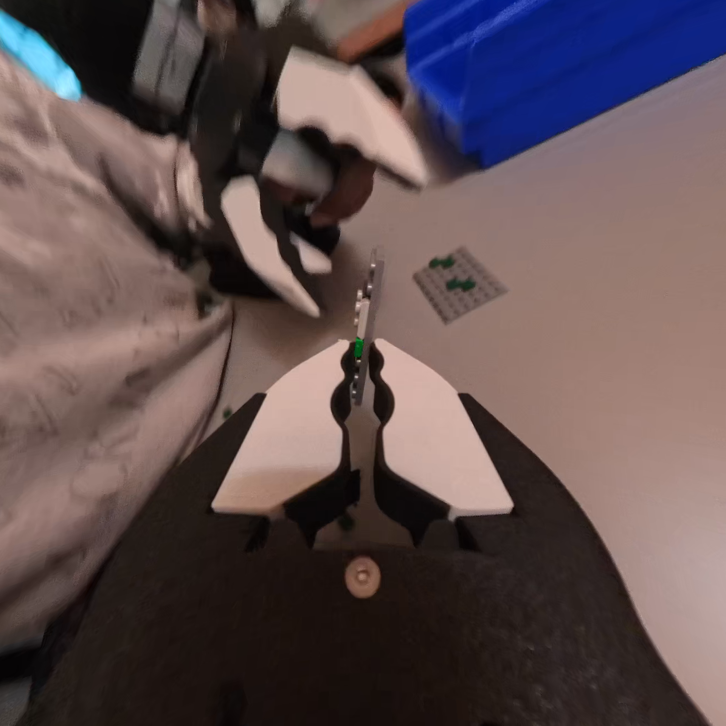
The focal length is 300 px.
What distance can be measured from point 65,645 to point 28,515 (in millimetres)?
99

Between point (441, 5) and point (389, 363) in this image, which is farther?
point (441, 5)

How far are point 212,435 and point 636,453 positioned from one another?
18.3 centimetres

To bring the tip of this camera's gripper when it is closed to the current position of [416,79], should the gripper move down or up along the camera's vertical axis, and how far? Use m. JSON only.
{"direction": "up", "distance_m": 0.319}

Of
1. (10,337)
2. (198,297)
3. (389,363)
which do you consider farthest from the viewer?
(198,297)

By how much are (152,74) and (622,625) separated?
0.259m

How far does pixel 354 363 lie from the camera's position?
0.415 ft

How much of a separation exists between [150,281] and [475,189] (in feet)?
1.004

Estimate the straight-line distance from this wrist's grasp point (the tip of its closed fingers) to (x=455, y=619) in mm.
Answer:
110

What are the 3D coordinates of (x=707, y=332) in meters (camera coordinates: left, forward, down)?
(-0.179, 0.159, -0.016)

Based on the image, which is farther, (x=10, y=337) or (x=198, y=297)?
(x=198, y=297)

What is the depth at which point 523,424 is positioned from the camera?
0.171m

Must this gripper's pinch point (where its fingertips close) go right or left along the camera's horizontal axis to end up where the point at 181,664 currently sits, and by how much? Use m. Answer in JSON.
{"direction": "left", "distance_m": 0.024}

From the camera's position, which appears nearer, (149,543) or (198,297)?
(149,543)

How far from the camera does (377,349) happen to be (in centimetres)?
11.8

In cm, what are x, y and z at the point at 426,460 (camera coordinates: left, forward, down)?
(-1.5, 7.4, 2.4)

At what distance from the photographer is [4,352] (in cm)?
17.1

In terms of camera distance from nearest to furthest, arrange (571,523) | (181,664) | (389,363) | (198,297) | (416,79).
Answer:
(181,664) → (571,523) → (389,363) → (198,297) → (416,79)

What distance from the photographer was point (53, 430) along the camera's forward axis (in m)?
0.179

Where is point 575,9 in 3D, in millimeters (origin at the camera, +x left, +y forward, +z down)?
(-147, 211, -245)

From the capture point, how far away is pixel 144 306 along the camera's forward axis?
24.7 centimetres

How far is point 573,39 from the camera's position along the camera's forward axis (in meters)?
0.225

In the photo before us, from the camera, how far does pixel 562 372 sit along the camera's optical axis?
0.579 feet

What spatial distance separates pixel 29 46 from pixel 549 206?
12.106ft

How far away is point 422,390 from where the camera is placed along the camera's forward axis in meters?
0.097

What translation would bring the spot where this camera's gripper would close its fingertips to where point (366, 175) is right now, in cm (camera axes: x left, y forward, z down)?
(-0.2, 5.9, -11.7)

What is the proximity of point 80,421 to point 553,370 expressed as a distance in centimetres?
29.0
